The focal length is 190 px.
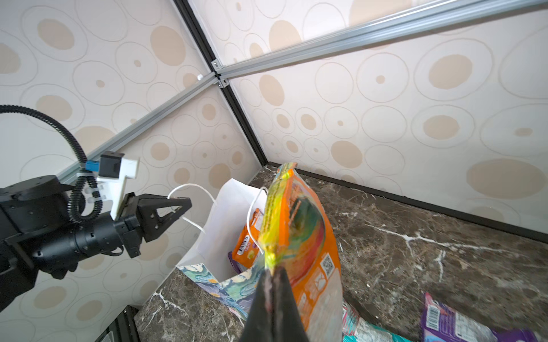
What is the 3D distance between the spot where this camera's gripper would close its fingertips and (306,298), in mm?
21

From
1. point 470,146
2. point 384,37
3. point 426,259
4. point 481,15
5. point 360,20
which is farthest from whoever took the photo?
point 426,259

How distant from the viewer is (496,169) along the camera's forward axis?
392 millimetres

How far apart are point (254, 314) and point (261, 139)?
832 millimetres

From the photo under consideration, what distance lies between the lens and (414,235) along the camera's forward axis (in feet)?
1.557

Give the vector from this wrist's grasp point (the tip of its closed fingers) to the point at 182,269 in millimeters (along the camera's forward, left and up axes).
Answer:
(241, 159, -112)

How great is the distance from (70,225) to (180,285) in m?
0.456

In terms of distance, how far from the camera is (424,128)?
1.404ft

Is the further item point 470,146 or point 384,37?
point 470,146

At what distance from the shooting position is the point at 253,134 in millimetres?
881

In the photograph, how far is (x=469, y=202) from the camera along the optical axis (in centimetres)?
47.0

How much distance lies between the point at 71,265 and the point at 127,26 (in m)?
0.573

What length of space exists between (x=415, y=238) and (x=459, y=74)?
0.343 m

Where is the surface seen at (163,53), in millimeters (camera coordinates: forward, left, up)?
(604, 344, 343)

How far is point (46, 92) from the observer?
0.452m

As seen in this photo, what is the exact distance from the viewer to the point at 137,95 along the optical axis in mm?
576

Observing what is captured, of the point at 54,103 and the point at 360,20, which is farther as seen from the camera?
the point at 54,103

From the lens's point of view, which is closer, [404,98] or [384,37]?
[384,37]

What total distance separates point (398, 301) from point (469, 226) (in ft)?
0.785

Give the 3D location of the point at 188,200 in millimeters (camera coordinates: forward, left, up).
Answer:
(357, 158, -53)

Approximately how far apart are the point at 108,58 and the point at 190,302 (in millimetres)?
688

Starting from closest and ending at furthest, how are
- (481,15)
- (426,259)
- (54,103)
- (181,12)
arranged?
1. (481,15)
2. (426,259)
3. (54,103)
4. (181,12)

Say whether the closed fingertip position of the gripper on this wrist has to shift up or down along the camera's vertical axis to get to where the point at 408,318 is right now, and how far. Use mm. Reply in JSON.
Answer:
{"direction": "down", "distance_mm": 226}

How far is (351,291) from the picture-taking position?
44.7 cm

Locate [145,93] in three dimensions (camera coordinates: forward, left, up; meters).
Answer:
(0.589, 0.391, 0.219)

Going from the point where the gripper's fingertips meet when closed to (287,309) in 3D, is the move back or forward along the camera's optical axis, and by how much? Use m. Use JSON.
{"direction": "back", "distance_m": 0.027}

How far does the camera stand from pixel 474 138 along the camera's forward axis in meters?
0.382
